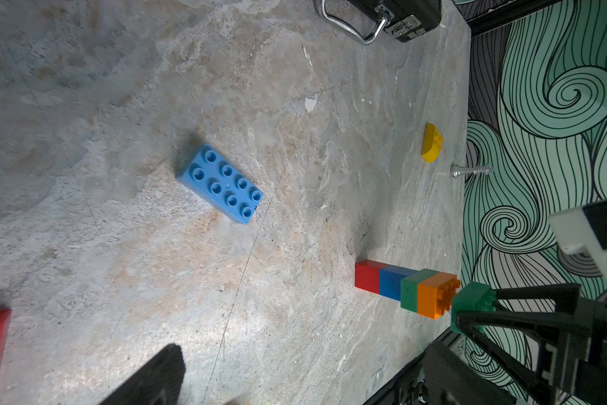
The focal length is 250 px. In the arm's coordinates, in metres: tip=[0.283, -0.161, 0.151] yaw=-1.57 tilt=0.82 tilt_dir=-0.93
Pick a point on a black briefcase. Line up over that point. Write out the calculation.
Black briefcase: at (402, 7)
Where the gripper would land: (189, 274)
Gap right in the picture ≈ 0.250 m
Gap up in the picture ≈ 0.295 m
Picture right, in the arm's axes = (cos(yaw), sin(yaw)) = (cos(-1.57), sin(-1.57)) = (0.001, -1.000)
Picture up, in the arm's axes = (-sin(yaw), cos(yaw)) = (1.000, 0.001)
Move = gap right × picture right + gap up × picture up = 0.250 × (0.001, -1.000) + 0.295 × (1.000, 0.001) = (0.295, -0.250) m
New position = tip + move = (0.283, -0.161) + (0.295, -0.250) = (0.578, -0.411) m
Distance to move = √(0.295² + (-0.250)²) = 0.387 m
Lined up before the move (within 0.02 m)? 0.387 ≥ 0.02, so no
